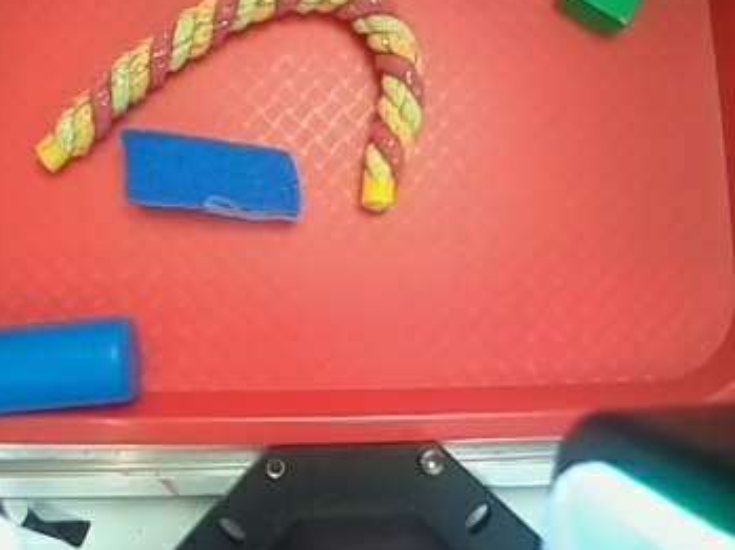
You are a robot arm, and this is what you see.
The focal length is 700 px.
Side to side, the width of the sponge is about 2.8 centimetres.
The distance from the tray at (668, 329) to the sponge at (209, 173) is 19.8 centimetres.
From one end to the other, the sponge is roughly 6.7 centimetres.
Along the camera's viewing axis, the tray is 28.2 centimetres out.
